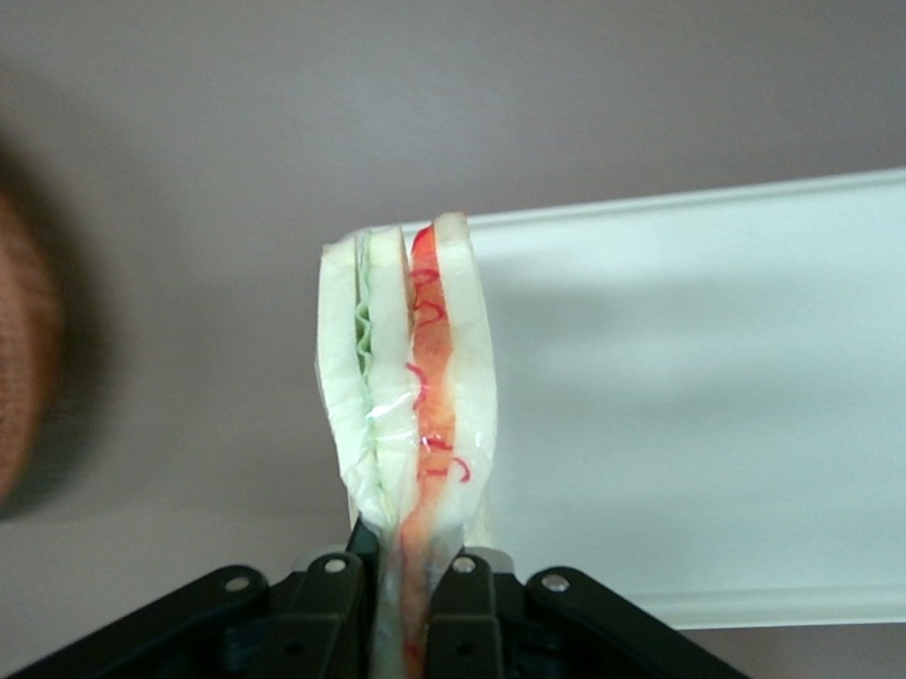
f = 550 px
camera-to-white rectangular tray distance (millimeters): 313
